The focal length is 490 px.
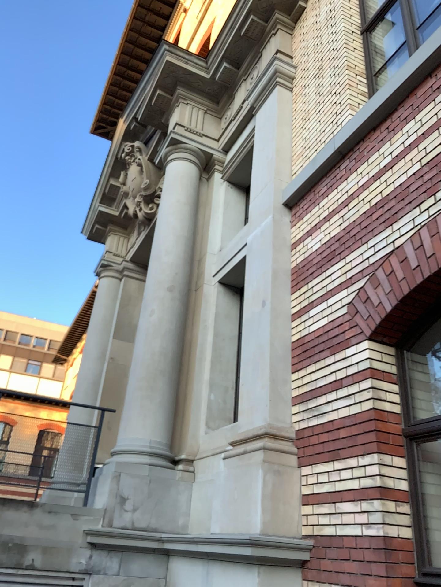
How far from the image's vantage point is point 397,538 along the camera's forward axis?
117 inches

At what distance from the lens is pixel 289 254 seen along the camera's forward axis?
4996 millimetres

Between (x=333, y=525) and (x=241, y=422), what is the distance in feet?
4.42

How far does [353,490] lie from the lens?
3297 mm

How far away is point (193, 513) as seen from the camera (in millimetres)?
4387

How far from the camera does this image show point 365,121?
4191 mm

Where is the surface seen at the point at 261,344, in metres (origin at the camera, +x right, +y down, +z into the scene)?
(0.40, 0.53, 4.63)

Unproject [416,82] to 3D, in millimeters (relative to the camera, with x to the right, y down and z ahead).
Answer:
(1530, -1602, 3826)

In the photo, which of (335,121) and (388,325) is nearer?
(388,325)

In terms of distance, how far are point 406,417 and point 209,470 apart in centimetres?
215

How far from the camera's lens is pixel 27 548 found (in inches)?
170

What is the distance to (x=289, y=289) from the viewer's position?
15.8 feet

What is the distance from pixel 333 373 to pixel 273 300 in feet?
3.86

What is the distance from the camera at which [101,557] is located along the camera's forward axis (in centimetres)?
455

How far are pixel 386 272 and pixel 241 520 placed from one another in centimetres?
212

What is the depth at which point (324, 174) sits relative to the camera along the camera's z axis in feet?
15.8

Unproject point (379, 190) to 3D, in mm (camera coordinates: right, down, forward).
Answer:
(1258, -768, 3871)

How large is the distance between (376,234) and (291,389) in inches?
59.6

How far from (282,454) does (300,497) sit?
0.34 m
